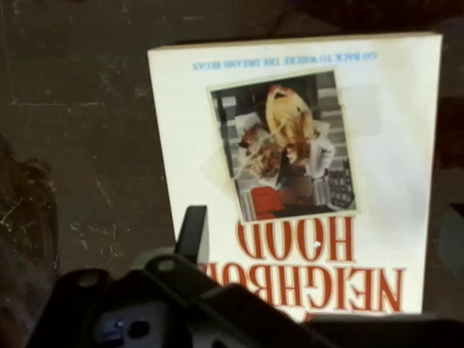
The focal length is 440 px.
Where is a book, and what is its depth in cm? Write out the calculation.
Location: (297, 116)
Edges: (167, 187), (431, 171)
Size in the image = √((431 − 167)² + (187 − 171)²) = 264 px
Physical size ≈ 10.8 cm
Distance from the camera = focal length × physical size ÷ size in the image = 440 × 10.8 ÷ 264 = 18.0 cm
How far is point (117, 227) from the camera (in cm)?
22.2
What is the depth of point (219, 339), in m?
0.089
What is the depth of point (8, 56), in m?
0.201
